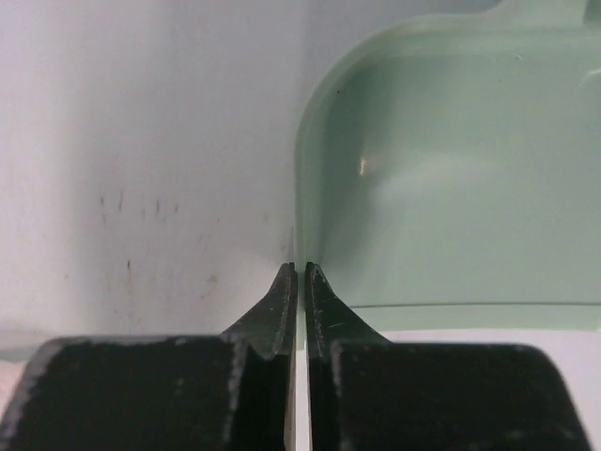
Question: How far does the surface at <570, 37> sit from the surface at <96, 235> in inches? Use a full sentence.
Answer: distance from the surface at <96, 235> to the surface at <570, 37> is roughly 7.4 inches

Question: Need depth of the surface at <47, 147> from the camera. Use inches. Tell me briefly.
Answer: The depth at the surface at <47, 147> is 5.3 inches.

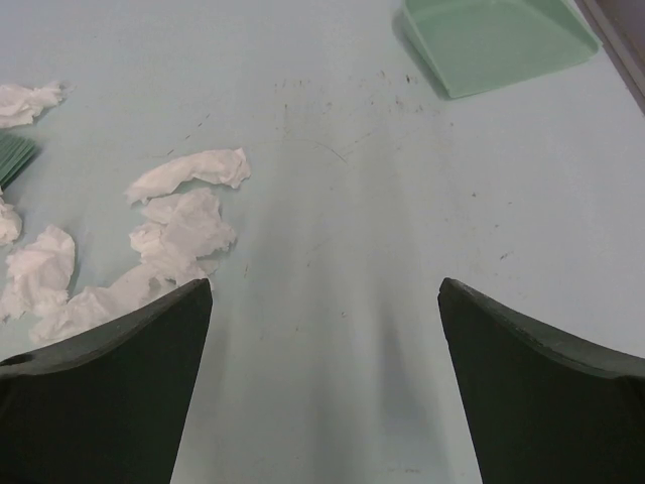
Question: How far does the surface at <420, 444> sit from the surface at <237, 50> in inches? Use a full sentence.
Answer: distance from the surface at <237, 50> to the surface at <420, 444> is roughly 14.0 inches

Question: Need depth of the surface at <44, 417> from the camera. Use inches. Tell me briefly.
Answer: The depth at the surface at <44, 417> is 2.5 inches.

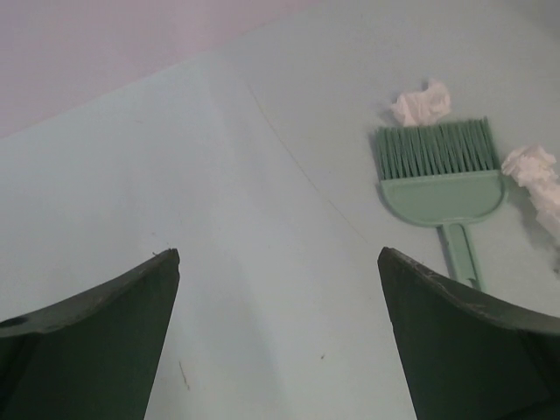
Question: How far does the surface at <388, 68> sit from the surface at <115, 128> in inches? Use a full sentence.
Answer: distance from the surface at <115, 128> to the surface at <388, 68> is roughly 13.9 inches

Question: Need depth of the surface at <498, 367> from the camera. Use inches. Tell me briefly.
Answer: The depth at the surface at <498, 367> is 2.7 inches.

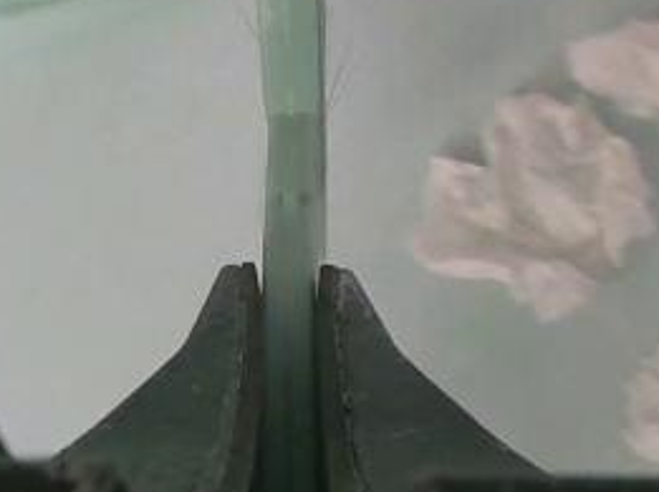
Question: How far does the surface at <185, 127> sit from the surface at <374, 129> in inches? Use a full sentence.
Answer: distance from the surface at <374, 129> to the surface at <185, 127> is roughly 3.1 inches

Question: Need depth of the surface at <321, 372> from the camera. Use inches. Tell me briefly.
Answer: The depth at the surface at <321, 372> is 4.1 inches.

